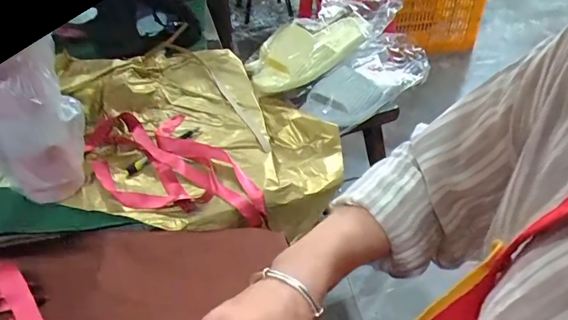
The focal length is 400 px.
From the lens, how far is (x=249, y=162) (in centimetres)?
57.1

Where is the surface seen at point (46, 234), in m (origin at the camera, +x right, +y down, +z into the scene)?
(-0.270, 0.084, 0.458)

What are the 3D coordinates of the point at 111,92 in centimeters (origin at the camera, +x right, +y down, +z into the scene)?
(-27.7, -10.8, 64.5)

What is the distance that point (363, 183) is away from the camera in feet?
1.15

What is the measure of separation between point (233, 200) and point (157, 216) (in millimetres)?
95

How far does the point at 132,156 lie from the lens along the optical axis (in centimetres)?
56.5

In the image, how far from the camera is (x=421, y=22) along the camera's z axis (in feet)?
6.92

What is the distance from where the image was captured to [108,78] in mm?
634

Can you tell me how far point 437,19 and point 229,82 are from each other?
1.78 metres

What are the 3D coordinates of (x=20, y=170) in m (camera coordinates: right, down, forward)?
(-0.297, 0.012, 0.453)

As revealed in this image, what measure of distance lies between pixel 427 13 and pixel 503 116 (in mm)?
2064

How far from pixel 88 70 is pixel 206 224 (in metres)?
0.35

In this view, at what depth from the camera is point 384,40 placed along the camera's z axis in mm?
854

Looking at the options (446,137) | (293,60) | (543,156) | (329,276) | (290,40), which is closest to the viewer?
(543,156)

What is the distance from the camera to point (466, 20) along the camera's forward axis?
223.9cm

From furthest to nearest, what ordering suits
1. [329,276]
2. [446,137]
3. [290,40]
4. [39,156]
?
[290,40] > [39,156] > [446,137] > [329,276]

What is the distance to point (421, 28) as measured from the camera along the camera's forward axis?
2.13 m

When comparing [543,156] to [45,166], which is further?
[45,166]

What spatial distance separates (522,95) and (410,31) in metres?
2.00

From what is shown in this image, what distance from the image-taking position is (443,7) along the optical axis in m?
2.14

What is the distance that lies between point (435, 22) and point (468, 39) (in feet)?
0.90

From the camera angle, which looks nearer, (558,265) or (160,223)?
(558,265)
